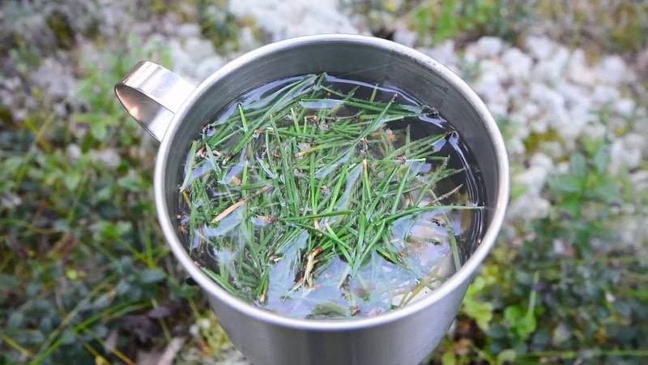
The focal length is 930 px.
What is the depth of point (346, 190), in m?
0.27
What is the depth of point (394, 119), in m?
0.28
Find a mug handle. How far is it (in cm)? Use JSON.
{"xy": [152, 96], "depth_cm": 24.3}
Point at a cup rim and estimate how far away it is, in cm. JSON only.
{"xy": [348, 321], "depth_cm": 20.8}
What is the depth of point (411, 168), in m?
0.27
